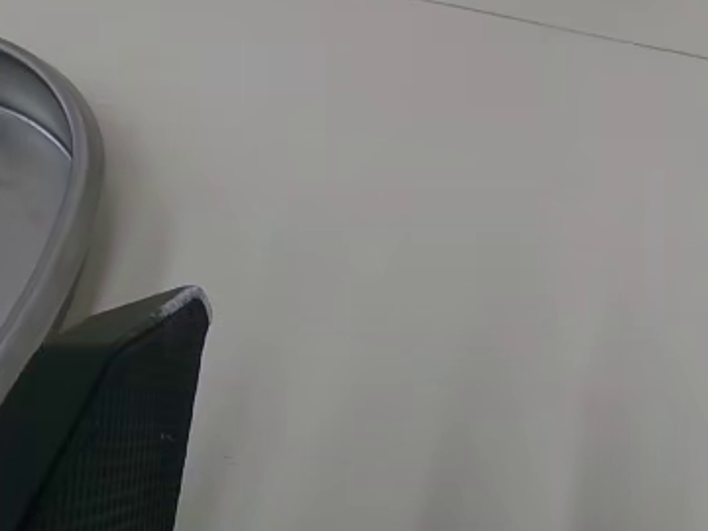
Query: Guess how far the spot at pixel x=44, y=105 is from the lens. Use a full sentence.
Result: The spot at pixel x=44, y=105 sits 210 millimeters from the camera.
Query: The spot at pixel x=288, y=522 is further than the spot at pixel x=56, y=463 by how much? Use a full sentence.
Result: The spot at pixel x=288, y=522 sits deeper in the scene than the spot at pixel x=56, y=463, by 91 millimeters.
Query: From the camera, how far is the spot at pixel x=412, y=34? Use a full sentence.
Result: The scene depth at the spot at pixel x=412, y=34 is 263 millimeters.
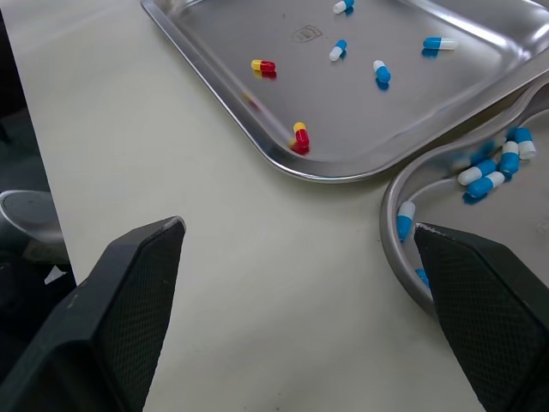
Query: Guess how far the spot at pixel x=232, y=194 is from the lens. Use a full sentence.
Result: The spot at pixel x=232, y=194 sits 197 millimeters from the camera.
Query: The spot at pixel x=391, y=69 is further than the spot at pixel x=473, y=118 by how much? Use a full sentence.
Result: The spot at pixel x=391, y=69 sits deeper in the scene than the spot at pixel x=473, y=118, by 66 millimeters.
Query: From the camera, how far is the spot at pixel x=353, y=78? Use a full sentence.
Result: The scene depth at the spot at pixel x=353, y=78 is 236 millimeters.
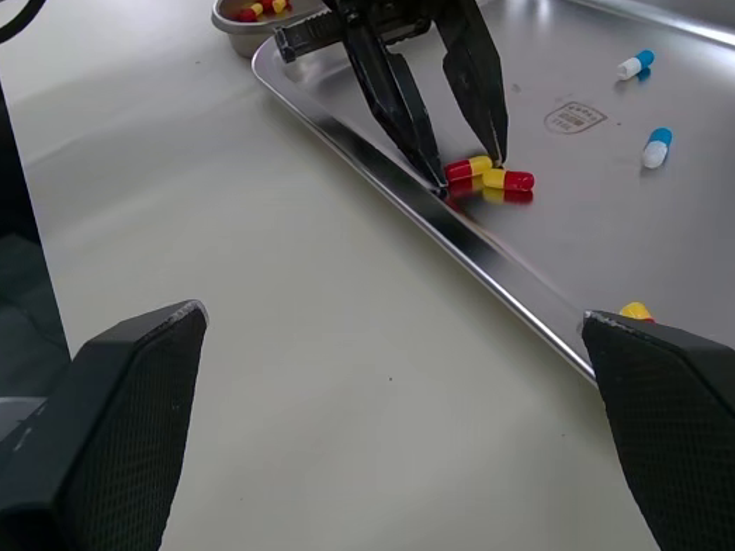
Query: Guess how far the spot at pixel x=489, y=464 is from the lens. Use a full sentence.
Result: The spot at pixel x=489, y=464 sits 145 millimeters from the camera.
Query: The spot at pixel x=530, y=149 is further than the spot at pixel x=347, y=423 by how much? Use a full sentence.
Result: The spot at pixel x=530, y=149 sits deeper in the scene than the spot at pixel x=347, y=423, by 73 millimeters.
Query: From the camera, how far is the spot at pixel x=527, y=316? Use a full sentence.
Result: The scene depth at the spot at pixel x=527, y=316 is 145 millimeters.
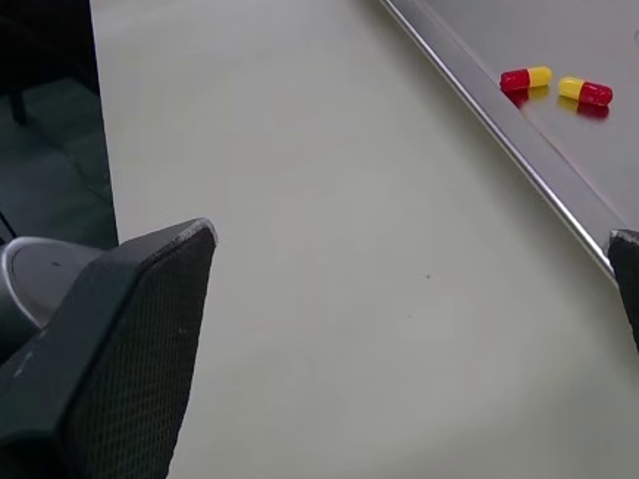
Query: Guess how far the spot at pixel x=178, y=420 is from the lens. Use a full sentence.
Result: The spot at pixel x=178, y=420 sits 85 millimeters from the camera.
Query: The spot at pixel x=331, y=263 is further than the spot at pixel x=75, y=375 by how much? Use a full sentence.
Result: The spot at pixel x=331, y=263 sits deeper in the scene than the spot at pixel x=75, y=375, by 121 millimeters.
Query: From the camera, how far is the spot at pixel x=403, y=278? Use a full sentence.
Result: The scene depth at the spot at pixel x=403, y=278 is 171 millimeters.
